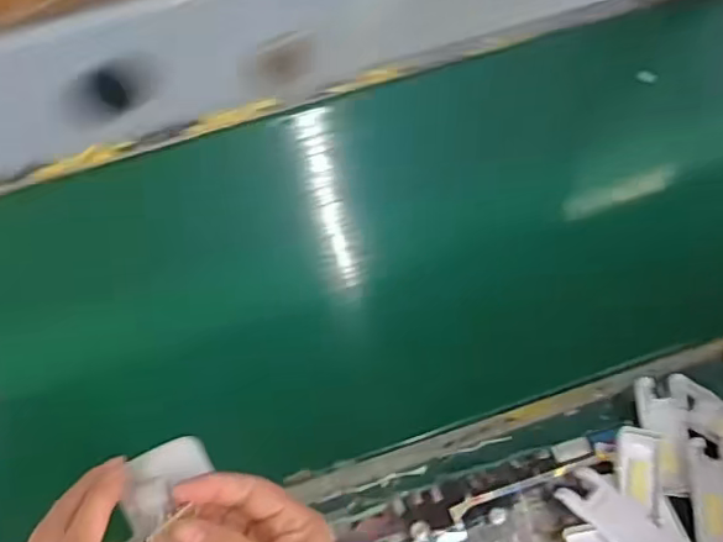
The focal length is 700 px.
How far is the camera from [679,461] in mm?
667

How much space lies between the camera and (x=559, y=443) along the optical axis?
2.206 ft

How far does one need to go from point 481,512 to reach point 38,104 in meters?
0.591

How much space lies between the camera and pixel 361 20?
14.1cm

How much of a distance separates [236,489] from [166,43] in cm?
27.0

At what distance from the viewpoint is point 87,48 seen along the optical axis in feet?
0.389

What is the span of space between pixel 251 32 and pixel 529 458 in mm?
604

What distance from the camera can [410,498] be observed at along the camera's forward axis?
62.2 cm

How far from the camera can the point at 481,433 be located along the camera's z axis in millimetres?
674

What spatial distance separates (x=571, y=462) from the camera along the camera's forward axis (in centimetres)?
66.9

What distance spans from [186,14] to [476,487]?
0.593 m

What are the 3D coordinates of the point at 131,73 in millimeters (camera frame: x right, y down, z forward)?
(-42, -35, 126)

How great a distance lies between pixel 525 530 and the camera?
63.4 centimetres

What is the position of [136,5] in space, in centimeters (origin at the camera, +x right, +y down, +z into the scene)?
(-3.7, -4.2, 11.6)

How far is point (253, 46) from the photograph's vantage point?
135 millimetres

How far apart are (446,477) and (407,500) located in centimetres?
4.7

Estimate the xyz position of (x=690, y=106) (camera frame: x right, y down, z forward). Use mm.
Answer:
(674, -329, 1708)
